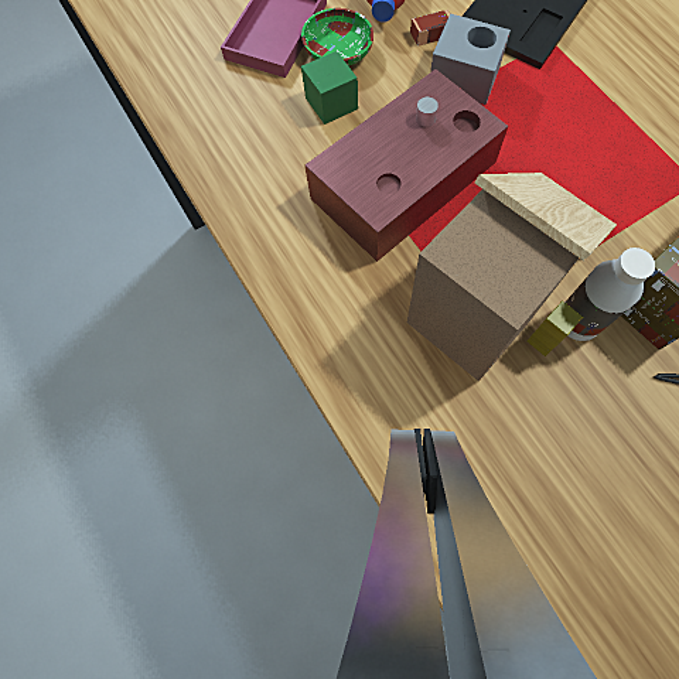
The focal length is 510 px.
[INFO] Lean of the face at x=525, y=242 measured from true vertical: 90 degrees
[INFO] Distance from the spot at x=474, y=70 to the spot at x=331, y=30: 21.7 centimetres
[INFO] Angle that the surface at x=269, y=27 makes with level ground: 0 degrees
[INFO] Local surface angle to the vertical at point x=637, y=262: 90 degrees
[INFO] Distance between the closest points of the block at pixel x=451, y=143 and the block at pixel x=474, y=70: 3.2 centimetres
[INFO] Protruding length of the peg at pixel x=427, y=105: 2.0 centimetres
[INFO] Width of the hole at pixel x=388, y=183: 2.7 centimetres
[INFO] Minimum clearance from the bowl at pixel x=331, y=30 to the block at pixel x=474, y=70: 8.7 centimetres
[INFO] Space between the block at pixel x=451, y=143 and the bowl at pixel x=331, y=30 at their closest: 10.8 centimetres
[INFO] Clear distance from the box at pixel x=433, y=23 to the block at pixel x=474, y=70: 1.7 centimetres
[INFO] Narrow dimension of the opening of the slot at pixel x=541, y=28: 3.1 centimetres
